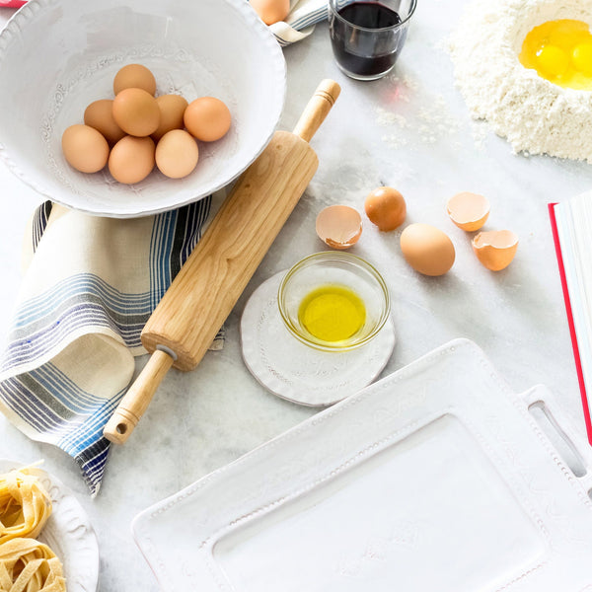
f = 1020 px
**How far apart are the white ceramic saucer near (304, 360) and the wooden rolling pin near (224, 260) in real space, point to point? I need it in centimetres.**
12.7

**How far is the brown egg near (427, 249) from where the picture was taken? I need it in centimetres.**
102.7

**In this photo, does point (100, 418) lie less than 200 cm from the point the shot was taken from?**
yes

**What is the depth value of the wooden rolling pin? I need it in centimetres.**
100.1

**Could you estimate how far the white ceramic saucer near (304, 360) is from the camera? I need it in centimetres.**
101.5

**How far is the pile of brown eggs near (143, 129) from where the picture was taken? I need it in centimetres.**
99.5

